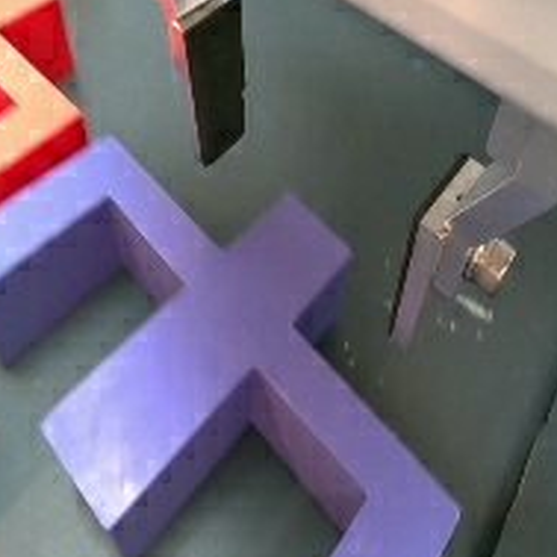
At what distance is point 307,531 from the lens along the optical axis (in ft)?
0.47

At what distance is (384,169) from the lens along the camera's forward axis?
8.99 inches

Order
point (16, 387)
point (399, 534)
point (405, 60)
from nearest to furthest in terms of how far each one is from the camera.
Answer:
point (399, 534) → point (16, 387) → point (405, 60)

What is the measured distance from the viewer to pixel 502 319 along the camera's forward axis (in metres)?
0.19

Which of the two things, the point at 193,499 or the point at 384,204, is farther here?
the point at 384,204

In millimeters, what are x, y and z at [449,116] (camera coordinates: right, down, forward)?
(93, -66, 253)

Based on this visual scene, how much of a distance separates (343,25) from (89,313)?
8.01 inches

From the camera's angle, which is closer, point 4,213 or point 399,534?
point 399,534

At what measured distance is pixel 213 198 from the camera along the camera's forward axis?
0.21 meters

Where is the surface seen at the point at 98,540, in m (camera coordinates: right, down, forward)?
(-0.055, 0.060, 0.137)

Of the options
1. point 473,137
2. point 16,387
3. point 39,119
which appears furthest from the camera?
point 473,137

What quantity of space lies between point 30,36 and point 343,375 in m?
0.19

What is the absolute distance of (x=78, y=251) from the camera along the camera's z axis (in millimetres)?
165

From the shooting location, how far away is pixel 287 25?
0.929ft

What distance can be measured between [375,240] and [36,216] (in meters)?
0.13

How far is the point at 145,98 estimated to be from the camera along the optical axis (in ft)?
0.79

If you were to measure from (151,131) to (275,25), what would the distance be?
10.1 centimetres

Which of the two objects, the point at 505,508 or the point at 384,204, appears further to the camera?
the point at 384,204

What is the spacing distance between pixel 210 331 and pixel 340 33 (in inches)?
7.76

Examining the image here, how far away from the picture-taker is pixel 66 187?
164 millimetres

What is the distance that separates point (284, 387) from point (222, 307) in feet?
0.09

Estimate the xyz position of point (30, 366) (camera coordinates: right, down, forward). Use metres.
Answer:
(-0.088, 0.024, 0.163)

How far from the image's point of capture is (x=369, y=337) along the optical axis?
18.0 cm
